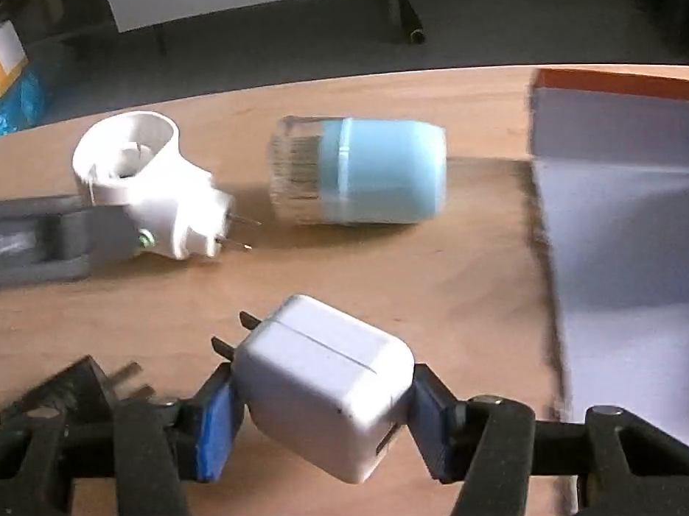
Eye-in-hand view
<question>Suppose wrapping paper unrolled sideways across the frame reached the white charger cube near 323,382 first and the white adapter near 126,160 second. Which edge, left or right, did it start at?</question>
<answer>right</answer>
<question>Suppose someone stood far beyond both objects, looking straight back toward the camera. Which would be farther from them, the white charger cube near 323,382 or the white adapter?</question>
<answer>the white charger cube</answer>
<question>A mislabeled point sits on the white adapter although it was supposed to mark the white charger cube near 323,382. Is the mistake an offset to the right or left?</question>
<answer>left</answer>
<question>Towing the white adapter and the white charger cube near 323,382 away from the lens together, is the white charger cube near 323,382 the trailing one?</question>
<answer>yes</answer>
